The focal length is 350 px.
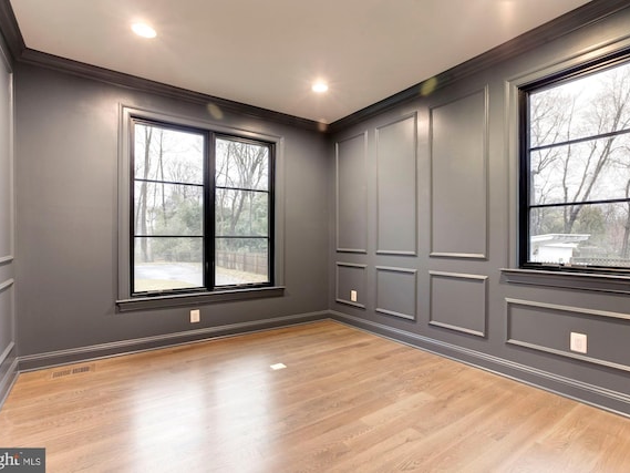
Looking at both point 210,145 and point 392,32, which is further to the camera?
point 210,145

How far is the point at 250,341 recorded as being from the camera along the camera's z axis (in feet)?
12.1

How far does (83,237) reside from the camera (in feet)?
10.3

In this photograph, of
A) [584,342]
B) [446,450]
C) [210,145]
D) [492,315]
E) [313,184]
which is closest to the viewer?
[446,450]

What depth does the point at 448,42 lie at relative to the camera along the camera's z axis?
2676 millimetres

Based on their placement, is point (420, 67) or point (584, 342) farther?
point (420, 67)

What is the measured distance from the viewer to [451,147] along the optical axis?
319 cm

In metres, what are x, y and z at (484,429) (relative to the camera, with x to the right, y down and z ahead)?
(0.99, 1.13, 2.02)

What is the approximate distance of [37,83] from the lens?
293 centimetres

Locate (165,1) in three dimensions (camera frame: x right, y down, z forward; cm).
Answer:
(-96, -152, 227)

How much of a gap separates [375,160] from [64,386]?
3519 millimetres

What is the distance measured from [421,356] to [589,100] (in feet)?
8.01

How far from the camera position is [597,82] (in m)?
2.36

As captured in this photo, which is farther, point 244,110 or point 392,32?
point 244,110

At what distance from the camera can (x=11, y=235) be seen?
2748 mm

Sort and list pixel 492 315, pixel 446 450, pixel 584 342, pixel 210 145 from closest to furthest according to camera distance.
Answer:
1. pixel 446 450
2. pixel 584 342
3. pixel 492 315
4. pixel 210 145

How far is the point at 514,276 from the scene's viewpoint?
2.71 meters

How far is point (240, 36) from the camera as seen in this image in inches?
103

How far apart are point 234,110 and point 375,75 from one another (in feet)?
5.35

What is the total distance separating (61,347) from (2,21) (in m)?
2.47

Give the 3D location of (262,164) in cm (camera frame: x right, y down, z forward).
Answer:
(-63, -87, 424)

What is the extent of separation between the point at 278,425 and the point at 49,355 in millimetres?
2215

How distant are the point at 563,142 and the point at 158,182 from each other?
355 centimetres
